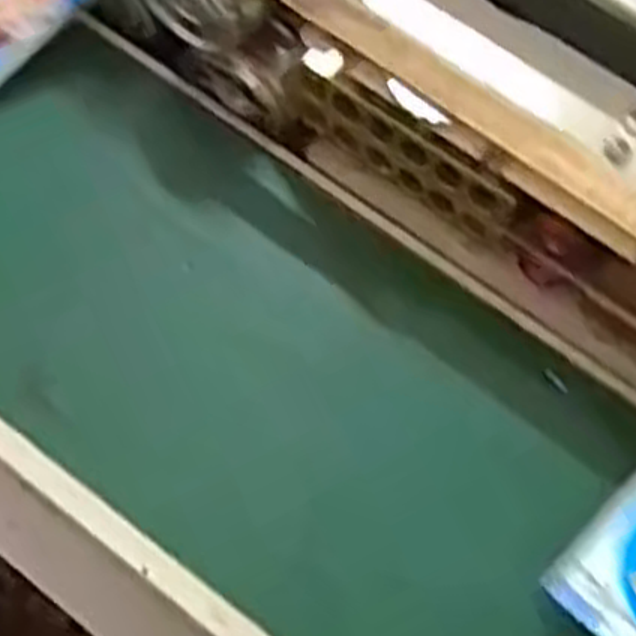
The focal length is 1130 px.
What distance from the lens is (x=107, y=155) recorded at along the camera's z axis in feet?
1.430

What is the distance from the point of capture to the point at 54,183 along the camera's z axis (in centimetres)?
43.7

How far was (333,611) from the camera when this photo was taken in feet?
1.418

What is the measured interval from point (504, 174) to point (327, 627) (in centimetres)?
19.0

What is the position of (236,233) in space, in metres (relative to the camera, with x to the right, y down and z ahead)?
(-0.032, -0.033, 0.439)

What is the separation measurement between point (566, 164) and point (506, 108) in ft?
0.085

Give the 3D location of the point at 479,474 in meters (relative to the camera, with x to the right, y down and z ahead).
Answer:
(0.060, 0.058, 0.423)

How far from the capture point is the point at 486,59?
0.379m

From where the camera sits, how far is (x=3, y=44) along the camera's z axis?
1.418 ft

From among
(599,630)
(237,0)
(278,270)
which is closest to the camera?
(599,630)

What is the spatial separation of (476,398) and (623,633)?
10.8cm

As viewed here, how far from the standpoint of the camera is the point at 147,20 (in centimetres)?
44.1

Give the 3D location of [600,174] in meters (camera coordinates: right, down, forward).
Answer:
(0.086, -0.044, 0.341)

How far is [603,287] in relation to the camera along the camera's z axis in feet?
1.224

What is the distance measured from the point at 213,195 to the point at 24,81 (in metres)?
0.085

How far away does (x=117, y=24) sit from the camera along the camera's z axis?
442 millimetres

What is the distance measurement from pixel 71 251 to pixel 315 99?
11.4 centimetres

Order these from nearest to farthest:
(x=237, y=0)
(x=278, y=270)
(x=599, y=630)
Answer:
(x=599, y=630) → (x=237, y=0) → (x=278, y=270)

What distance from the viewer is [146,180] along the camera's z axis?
0.438 metres

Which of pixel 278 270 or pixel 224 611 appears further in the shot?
pixel 278 270

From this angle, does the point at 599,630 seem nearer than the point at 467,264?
Yes

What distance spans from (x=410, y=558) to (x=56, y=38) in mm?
240

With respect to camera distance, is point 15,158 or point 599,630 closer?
point 599,630
